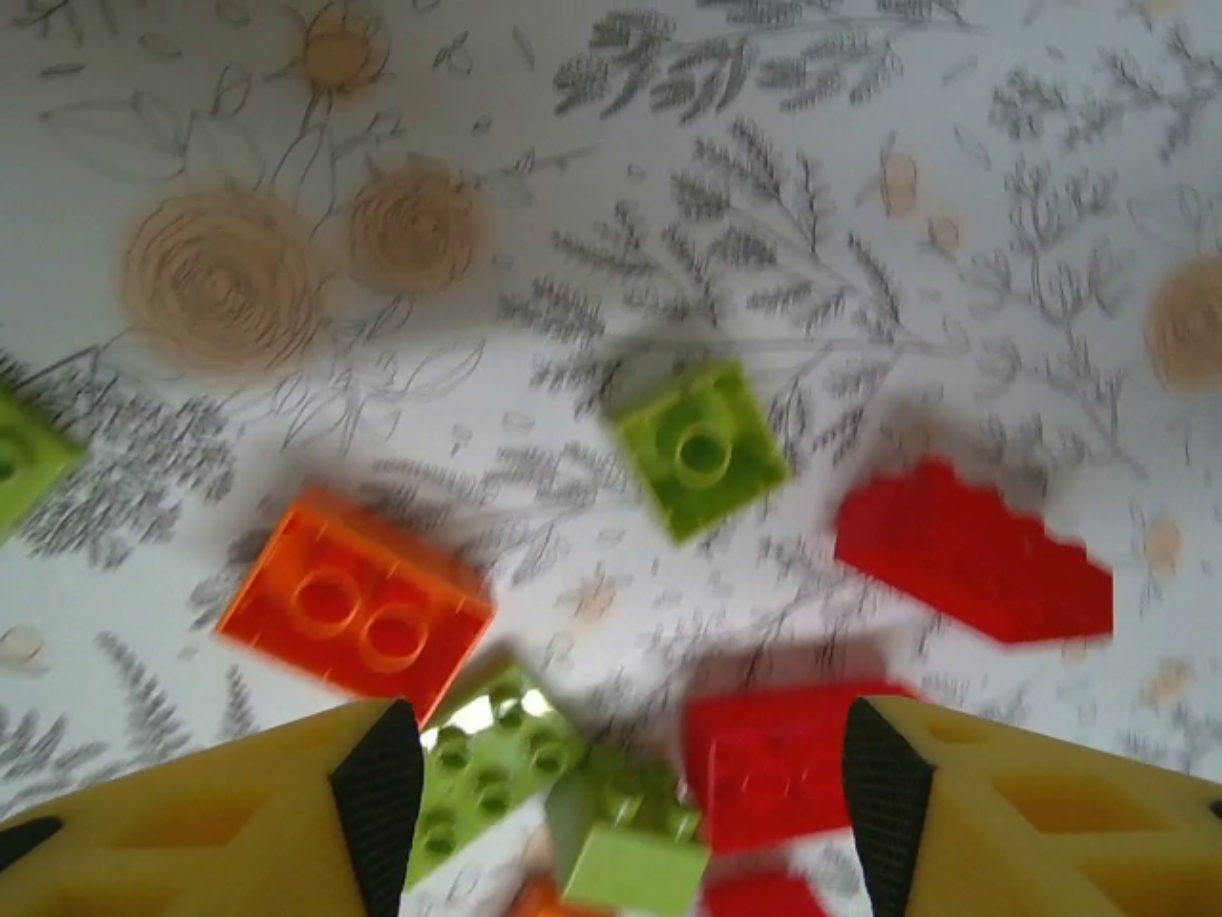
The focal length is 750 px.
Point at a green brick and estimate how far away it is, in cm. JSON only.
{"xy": [621, 845], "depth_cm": 16.6}
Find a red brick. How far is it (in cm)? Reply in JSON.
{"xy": [774, 763], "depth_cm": 18.2}
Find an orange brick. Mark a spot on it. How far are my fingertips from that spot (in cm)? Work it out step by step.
Where the fingertips would meet: pixel (631, 732), depth ~ 9.4 cm
Orange brick: pixel (354, 608), depth ~ 15.4 cm
Forward = object depth - fingertip depth = 15.4 - 9.4 = 6.0 cm
Right of the fingertips ~ -5.7 cm
Down from the fingertips ~ -0.3 cm
Distance = sqrt(forward**2 + right**2 + down**2) = sqrt(6.0**2 + (-5.7)**2 + (-0.3)**2) = 8.3 cm
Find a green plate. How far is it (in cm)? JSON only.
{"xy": [487, 755], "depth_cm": 17.8}
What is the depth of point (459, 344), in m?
0.17
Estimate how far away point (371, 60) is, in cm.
15.7
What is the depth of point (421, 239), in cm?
16.5
